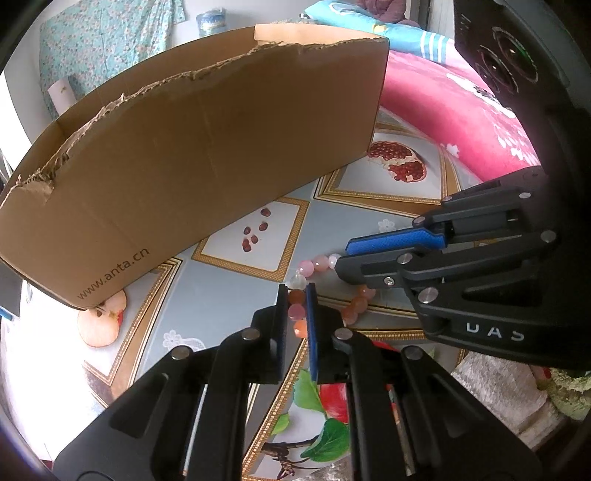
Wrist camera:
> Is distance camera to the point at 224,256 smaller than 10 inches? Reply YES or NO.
YES.
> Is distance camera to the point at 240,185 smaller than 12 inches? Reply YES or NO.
YES.
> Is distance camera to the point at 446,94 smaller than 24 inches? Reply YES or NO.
YES.
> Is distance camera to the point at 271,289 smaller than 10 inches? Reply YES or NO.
YES.
